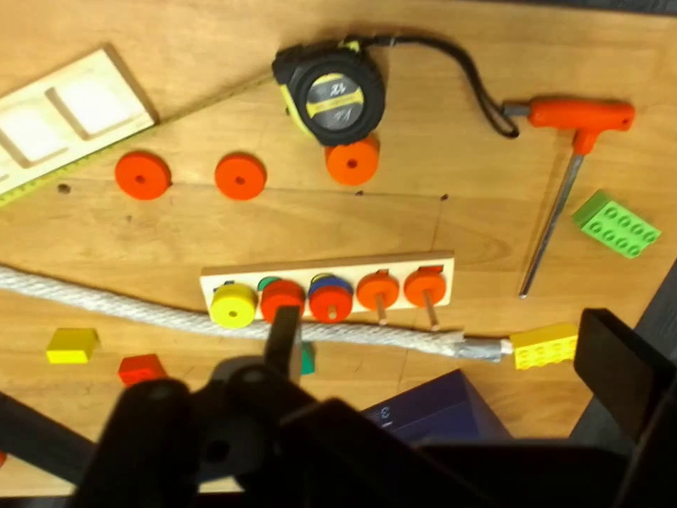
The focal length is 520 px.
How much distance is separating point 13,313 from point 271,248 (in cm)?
23.9

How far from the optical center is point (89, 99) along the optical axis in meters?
0.34

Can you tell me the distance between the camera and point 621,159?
40.5cm

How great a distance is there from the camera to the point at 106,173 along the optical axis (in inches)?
15.17

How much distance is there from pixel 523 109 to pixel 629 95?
80 millimetres

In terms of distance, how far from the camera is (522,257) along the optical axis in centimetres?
46.0

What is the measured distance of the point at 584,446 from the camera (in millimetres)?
96

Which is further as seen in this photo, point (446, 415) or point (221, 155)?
point (446, 415)

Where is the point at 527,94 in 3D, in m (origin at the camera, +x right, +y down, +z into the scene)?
(0.134, -0.113, 0.368)

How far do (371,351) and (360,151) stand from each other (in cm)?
23.0

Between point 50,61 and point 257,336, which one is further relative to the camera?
point 257,336

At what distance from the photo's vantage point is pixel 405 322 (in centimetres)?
50.2

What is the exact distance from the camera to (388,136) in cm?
38.1

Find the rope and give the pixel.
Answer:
[84, 300]

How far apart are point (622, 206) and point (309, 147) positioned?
268 mm

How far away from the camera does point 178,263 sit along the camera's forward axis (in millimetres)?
438

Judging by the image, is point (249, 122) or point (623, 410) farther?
point (249, 122)

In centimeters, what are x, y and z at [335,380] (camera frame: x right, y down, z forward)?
(-0.3, 13.3, 54.3)
